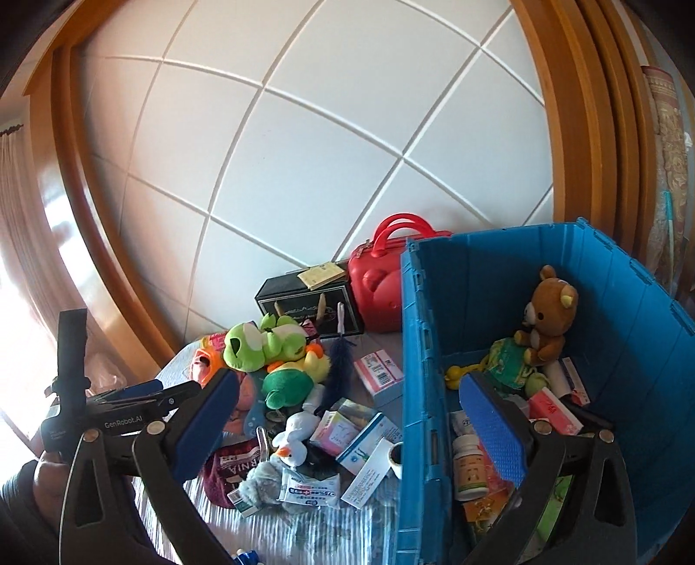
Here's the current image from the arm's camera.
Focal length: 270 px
Question: The brown plush bear at (548, 313) or the crate at (417, 348), farther from camera?
Answer: the brown plush bear

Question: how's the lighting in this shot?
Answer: it's bright and washed out at the left edge, and dimmer inside the bin.

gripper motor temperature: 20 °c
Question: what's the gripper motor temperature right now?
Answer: 20 °c

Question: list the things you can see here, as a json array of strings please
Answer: ["blue plastic bin", "brown plush bear", "green plush toys", "grey plush toy", "red bag", "black box", "small medicine-style boxes", "white bottle", "striped bedspread", "curtain", "white padded wall panel", "wooden trim", "gripper jaws", "second black gripper-like device", "hand"]

Question: The spot at pixel (517, 257) and the white pill bottle at (469, 467): which is further from the camera?
Answer: the spot at pixel (517, 257)

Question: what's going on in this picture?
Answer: a gripper is held over a striped bedspread piled with plush toys and small boxes, next to a big blue bin that already has some toys and packages in it.

